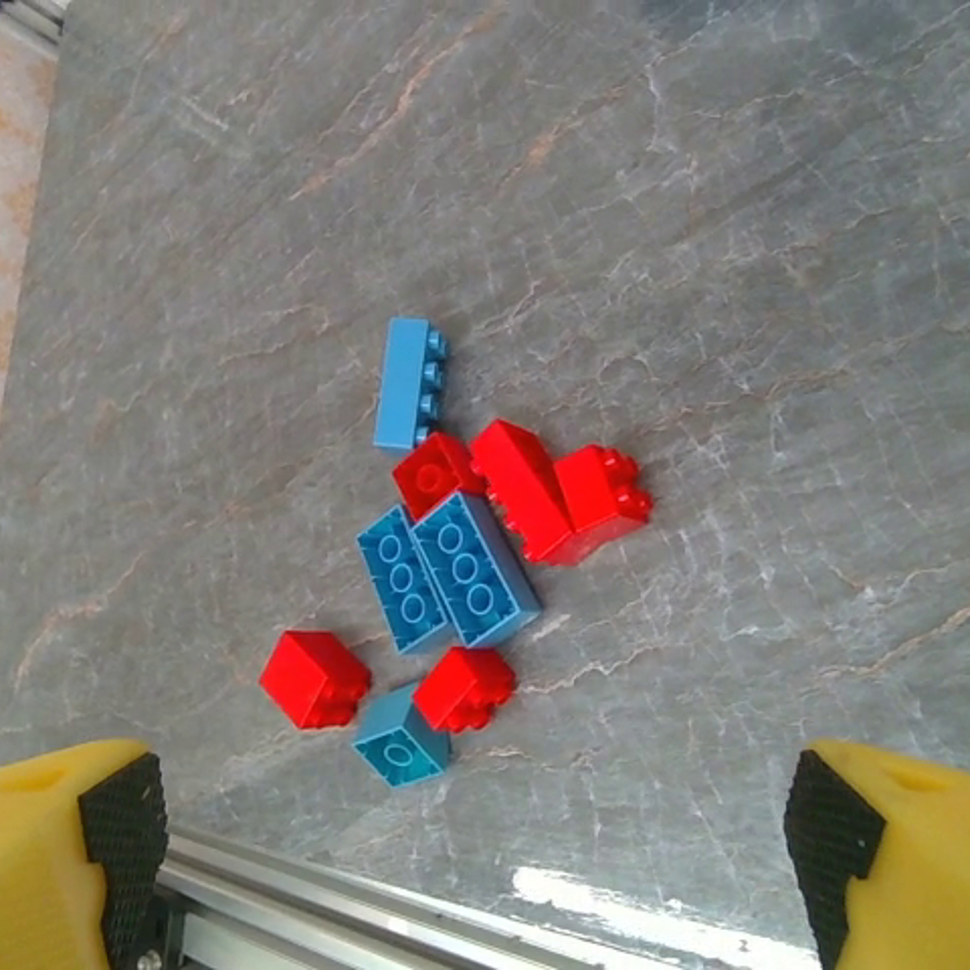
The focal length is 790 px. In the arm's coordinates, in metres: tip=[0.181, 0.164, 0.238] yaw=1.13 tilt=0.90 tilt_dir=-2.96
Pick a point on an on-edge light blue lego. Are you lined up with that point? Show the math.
On-edge light blue lego: at (483, 585)
Where the gripper would land if lowered vertically: (860, 703)
Gap right in the picture ≈ -0.140 m
Gap up in the picture ≈ 0.047 m
Picture right, in the arm's axes = (cos(yaw), sin(yaw)) = (cos(1.13), sin(1.13)) = (0.427, 0.904)
Picture up, in the arm's axes = (-sin(yaw), cos(yaw)) = (-0.904, 0.427)
Move = gap right × picture right + gap up × picture up = -0.140 × (0.427, 0.904) + 0.047 × (-0.904, 0.427) = (-0.102, -0.106) m
Target = tip + move = (0.181, 0.164) + (-0.102, -0.106) = (0.079, 0.058) m
Distance to move = √((-0.102)² + (-0.106)²) = 0.147 m
Lined up (within 0.02 m)? 0.147 ≥ 0.02, so no
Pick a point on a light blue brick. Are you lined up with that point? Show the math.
Light blue brick: at (415, 344)
Where the gripper would land if lowered vertically: (860, 703)
Gap right in the picture ≈ -0.173 m
Gap up in the picture ≈ 0.163 m
Picture right, in the arm's axes = (cos(yaw), sin(yaw)) = (cos(1.13), sin(1.13)) = (0.427, 0.904)
Picture up, in the arm's axes = (-sin(yaw), cos(yaw)) = (-0.904, 0.427)
Move = gap right × picture right + gap up × picture up = -0.173 × (0.427, 0.904) + 0.163 × (-0.904, 0.427) = (-0.221, -0.087) m
Target = tip + move = (0.181, 0.164) + (-0.221, -0.087) = (-0.040, 0.077) m
Distance to move = √((-0.221)² + (-0.087)²) = 0.238 m
Lined up (within 0.02 m)? 0.238 ≥ 0.02, so no
